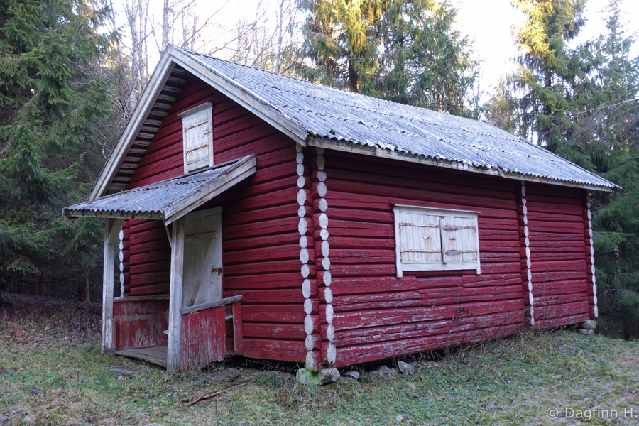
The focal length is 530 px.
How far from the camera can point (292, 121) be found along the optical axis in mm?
7516

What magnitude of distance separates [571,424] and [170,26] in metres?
20.7

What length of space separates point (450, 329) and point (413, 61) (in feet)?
56.2

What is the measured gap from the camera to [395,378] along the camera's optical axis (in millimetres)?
8141

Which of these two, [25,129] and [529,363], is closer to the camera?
[529,363]

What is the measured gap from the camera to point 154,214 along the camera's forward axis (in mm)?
7488

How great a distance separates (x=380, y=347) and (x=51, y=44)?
10.7 meters

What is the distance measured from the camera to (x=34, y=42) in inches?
545

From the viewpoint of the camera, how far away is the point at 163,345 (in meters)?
11.0

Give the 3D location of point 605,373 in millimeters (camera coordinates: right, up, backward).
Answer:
(4775, -2675, -8891)

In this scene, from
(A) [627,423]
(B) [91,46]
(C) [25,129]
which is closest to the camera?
(A) [627,423]

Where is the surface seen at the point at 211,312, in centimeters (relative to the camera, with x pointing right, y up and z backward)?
(-171, -158, -842)

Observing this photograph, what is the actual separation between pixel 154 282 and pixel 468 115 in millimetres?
16855

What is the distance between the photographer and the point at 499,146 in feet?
42.2

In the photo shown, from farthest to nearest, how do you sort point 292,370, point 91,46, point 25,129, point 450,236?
point 91,46 → point 25,129 → point 450,236 → point 292,370

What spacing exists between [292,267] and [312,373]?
1578 mm

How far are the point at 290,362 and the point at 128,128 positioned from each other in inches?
239

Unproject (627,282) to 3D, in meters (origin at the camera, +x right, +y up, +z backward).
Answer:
(10.70, -2.43, -18.50)

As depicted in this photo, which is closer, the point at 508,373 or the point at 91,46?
the point at 508,373

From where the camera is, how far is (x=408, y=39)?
2447 centimetres

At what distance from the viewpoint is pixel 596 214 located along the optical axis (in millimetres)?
18812

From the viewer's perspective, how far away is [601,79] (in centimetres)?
2123

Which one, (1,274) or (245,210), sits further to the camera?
(1,274)
